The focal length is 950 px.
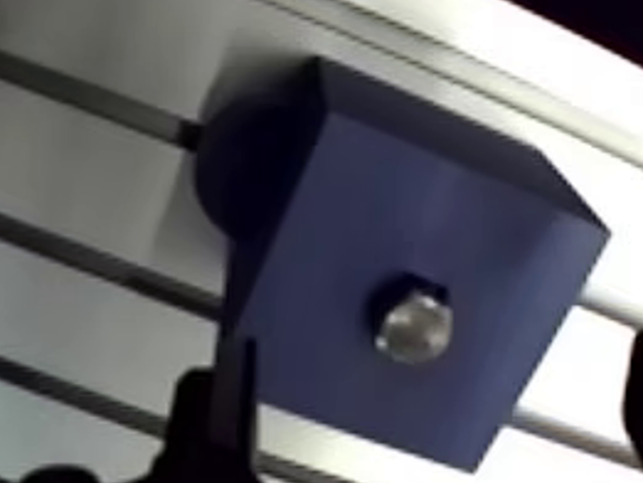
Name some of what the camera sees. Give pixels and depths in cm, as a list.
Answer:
- bolt [417, 321]: 21.9 cm

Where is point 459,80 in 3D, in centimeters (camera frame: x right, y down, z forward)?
(4.2, -4.9, 28.2)

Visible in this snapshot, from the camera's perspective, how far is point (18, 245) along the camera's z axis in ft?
0.957

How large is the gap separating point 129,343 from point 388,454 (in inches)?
3.82

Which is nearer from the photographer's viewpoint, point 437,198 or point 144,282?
point 437,198

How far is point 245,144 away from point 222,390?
0.434ft

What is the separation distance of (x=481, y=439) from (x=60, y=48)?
16.3 cm

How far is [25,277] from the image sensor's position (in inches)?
11.62

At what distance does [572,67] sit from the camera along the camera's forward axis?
0.901 ft

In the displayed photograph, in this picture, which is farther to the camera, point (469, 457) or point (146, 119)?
point (146, 119)

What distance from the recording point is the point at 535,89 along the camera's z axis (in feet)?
0.930

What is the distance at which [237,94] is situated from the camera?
276 mm

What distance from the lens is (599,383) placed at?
0.316m

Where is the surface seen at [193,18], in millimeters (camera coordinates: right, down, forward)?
(-37, -65, 267)

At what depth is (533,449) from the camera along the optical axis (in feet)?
1.067

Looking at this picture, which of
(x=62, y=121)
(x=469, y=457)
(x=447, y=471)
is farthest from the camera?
(x=447, y=471)

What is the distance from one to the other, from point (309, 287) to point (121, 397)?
0.388 ft

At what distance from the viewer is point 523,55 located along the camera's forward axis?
27.3 centimetres
